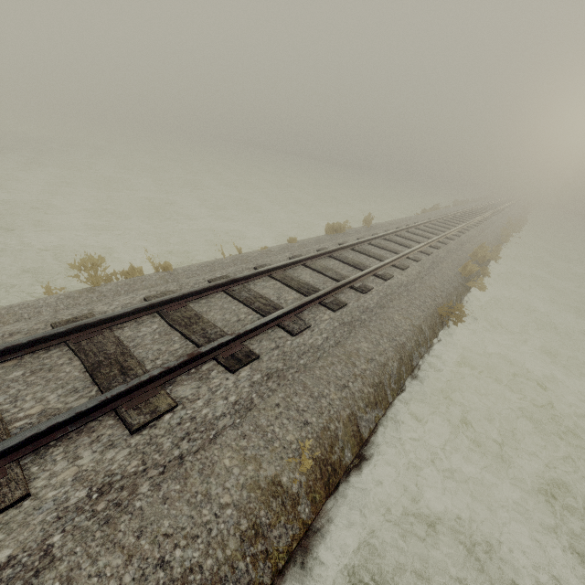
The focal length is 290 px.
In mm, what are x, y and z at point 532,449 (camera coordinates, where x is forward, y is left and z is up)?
(5598, -4592, -3000)

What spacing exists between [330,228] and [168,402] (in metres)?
10.0

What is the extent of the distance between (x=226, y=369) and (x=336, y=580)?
2760 millimetres

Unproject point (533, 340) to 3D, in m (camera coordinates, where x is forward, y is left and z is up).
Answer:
(9.51, -7.83, -1.56)

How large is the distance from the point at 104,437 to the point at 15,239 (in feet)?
30.6

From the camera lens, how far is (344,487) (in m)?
3.88

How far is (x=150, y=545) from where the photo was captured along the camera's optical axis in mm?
2512

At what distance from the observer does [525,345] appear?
30.0ft

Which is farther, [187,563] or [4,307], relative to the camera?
[4,307]

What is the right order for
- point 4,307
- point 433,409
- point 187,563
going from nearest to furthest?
point 187,563 → point 4,307 → point 433,409

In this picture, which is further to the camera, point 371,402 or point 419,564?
point 371,402

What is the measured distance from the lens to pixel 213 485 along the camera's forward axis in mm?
3014

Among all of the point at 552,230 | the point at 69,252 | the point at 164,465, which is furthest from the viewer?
the point at 552,230

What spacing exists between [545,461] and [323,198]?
2433cm

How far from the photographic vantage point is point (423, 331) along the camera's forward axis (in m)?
6.89

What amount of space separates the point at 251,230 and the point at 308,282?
8.29 meters

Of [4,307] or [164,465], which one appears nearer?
[164,465]

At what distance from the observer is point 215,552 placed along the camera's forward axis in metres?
2.60

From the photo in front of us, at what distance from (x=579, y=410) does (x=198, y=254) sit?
1175 centimetres

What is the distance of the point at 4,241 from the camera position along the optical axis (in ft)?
28.7

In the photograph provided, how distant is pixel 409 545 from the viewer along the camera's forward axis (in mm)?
3781

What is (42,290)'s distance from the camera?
7055 millimetres

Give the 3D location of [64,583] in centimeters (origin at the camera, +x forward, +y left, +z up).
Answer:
(223, 174, -222)
